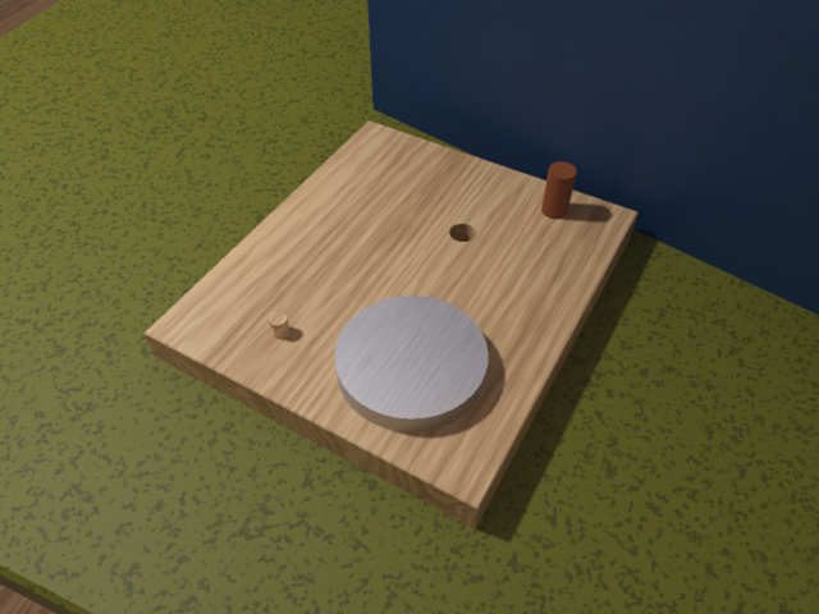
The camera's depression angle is 49°.
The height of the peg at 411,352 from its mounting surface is 0.008 meters.
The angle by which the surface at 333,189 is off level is 0°.
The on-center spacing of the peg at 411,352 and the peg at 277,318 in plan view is 0.049 meters.
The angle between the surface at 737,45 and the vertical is 0°.
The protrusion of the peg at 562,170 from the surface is 0.021 meters.
